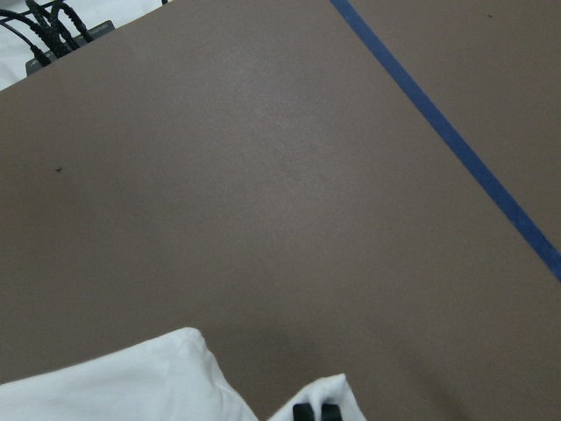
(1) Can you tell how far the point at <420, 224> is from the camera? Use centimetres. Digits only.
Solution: 22.7
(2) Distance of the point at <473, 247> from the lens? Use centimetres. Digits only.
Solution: 22.1
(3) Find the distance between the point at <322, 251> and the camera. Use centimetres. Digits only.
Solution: 22.6
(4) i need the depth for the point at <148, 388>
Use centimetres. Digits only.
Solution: 20.0
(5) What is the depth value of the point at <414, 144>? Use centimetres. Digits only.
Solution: 24.3
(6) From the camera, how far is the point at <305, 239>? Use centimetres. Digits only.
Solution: 22.9
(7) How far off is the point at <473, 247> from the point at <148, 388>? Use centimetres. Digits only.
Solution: 18.4
